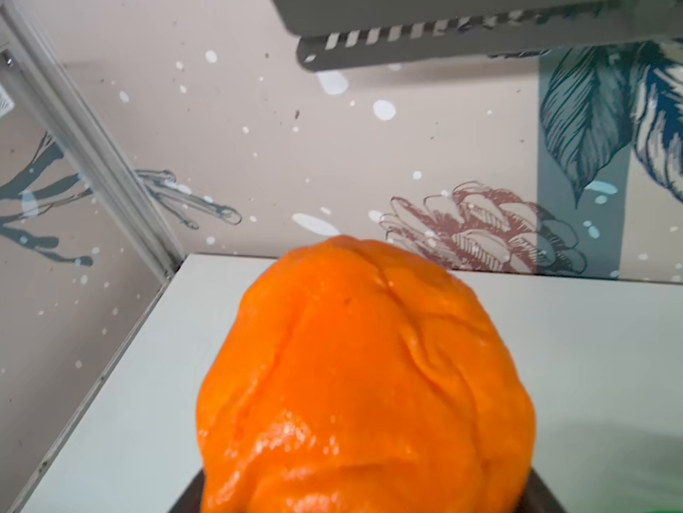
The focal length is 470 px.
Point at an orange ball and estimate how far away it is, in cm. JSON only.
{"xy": [366, 418], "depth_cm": 7.4}
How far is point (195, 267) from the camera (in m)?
0.70
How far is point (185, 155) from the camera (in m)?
0.61
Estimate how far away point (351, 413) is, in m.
0.07
